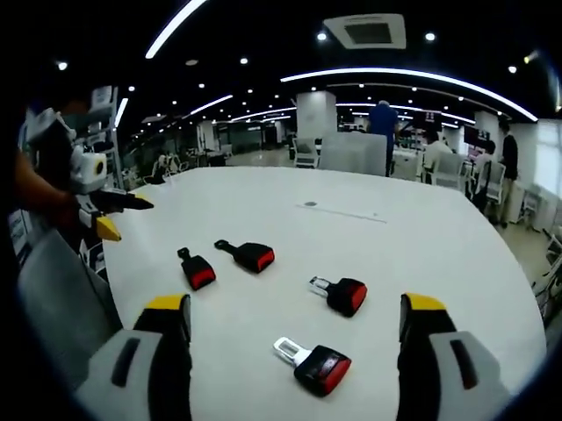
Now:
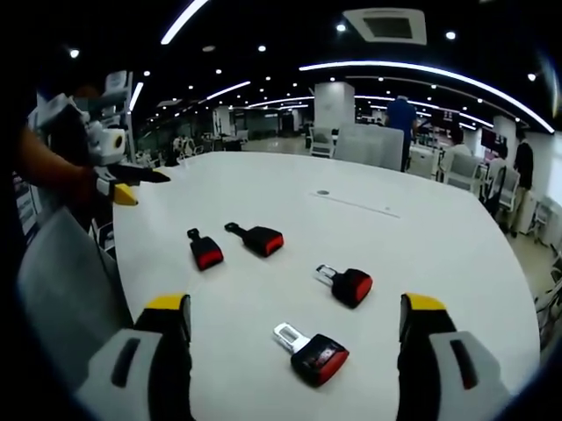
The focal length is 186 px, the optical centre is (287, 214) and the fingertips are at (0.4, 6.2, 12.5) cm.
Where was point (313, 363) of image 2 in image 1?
[316, 375]
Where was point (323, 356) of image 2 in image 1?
[326, 366]
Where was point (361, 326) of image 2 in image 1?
[358, 334]
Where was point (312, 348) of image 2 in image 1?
[314, 360]
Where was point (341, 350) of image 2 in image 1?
[343, 359]
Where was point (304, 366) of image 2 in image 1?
[307, 378]
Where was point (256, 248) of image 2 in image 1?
[248, 265]
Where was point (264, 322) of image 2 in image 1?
[262, 338]
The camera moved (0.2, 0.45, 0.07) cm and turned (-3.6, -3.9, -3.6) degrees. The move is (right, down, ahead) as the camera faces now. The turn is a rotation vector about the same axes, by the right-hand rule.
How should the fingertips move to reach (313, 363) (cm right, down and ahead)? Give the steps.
Match in image 1: (316, 375)
Lens distortion: too large to triangulate
Depth ≈ 13.4 cm
Right of the camera ≈ 2.5 cm
Down from the camera ≈ 14.3 cm
Offset = (right, down, depth) - fingertips = (2.5, 14.3, 13.4) - (0.4, 6.2, 12.5) = (2.1, 8.1, 0.9) cm
Between the fingers? no
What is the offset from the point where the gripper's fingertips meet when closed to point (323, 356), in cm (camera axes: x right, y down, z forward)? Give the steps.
Match in image 1: (326, 366)
Lens distortion: too large to triangulate
Depth ≈ 13.8 cm
Right of the camera ≈ 3.5 cm
Down from the camera ≈ 13.7 cm
Offset = (right, down, depth) - fingertips = (3.5, 13.7, 13.8) - (0.4, 6.2, 12.5) = (3.1, 7.5, 1.3) cm
Between the fingers? no
